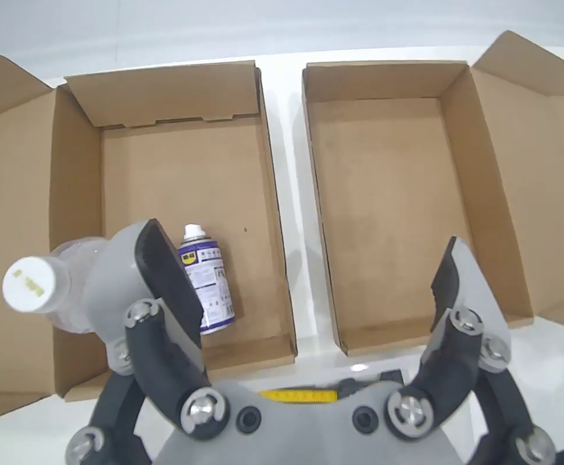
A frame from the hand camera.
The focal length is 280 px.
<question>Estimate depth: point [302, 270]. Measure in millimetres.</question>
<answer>336</answer>
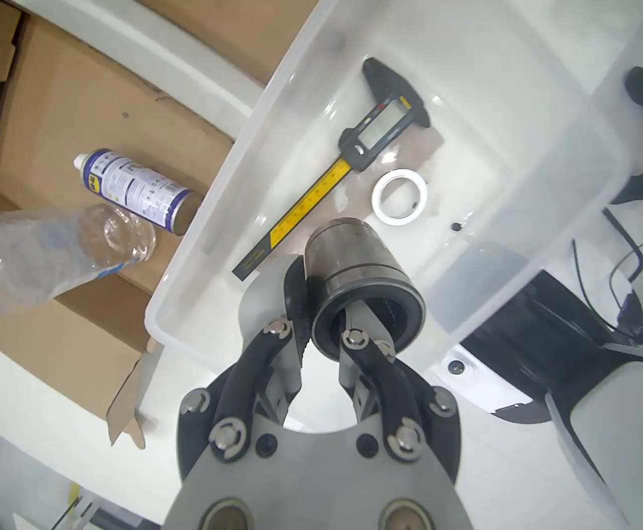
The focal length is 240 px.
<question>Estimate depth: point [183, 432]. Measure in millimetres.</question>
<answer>66</answer>
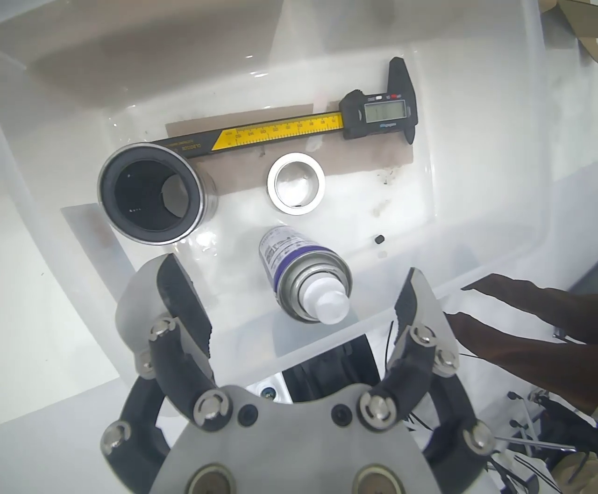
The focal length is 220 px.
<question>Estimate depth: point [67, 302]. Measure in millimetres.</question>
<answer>172</answer>
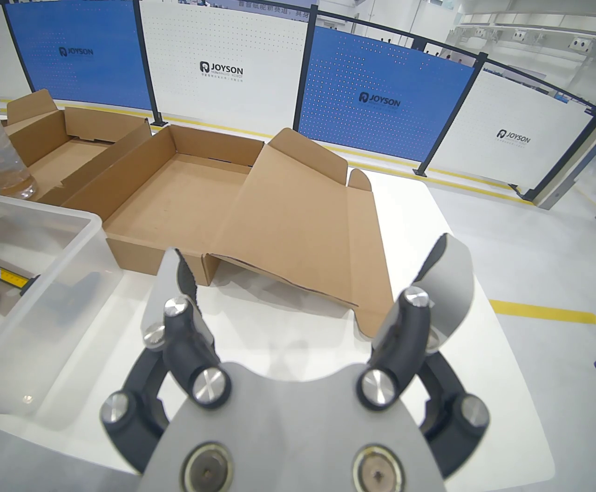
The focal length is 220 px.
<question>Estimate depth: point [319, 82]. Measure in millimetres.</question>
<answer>2038</answer>
